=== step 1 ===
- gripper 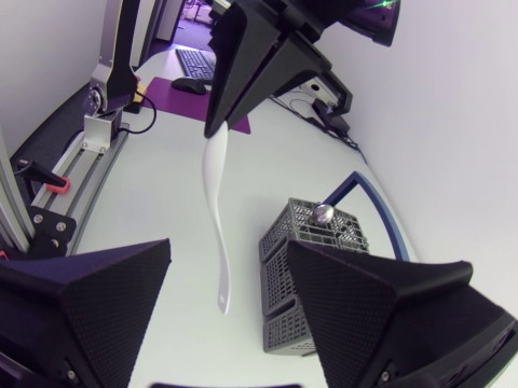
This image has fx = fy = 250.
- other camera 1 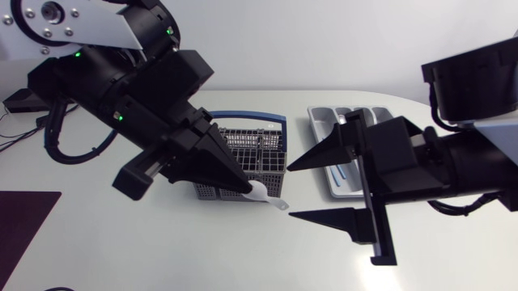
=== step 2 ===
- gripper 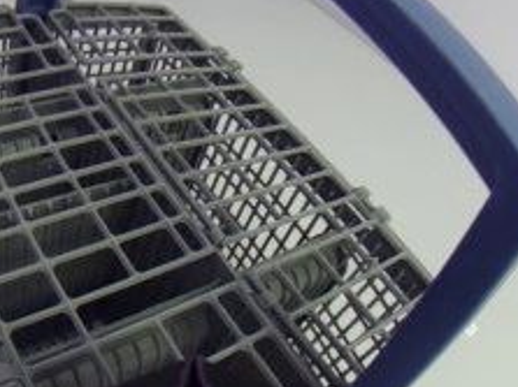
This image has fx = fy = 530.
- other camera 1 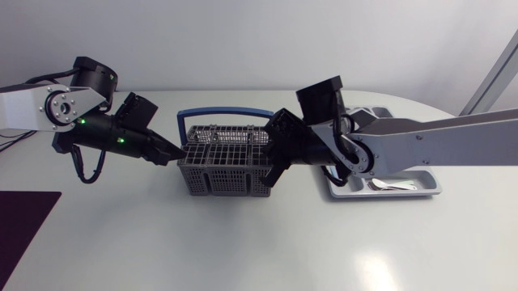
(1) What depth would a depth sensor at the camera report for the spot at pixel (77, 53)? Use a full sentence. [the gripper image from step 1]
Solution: The spot at pixel (77, 53) has a depth from the camera of 1351 mm.
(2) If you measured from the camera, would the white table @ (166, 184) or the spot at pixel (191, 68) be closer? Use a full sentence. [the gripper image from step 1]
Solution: Checking the white table @ (166, 184) against the spot at pixel (191, 68), the one with less depth is the white table @ (166, 184).
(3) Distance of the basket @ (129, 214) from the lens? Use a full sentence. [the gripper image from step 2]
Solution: The depth of the basket @ (129, 214) is 172 mm.
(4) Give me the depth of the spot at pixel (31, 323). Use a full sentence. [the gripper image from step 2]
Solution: The spot at pixel (31, 323) lies at roughly 121 mm from the camera.
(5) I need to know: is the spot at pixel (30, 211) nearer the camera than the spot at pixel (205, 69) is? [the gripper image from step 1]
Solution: Yes.
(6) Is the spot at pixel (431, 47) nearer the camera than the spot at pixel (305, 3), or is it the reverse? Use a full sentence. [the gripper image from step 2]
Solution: The nearer to the camera, of the spot at pixel (431, 47) and the spot at pixel (305, 3), is the spot at pixel (431, 47).
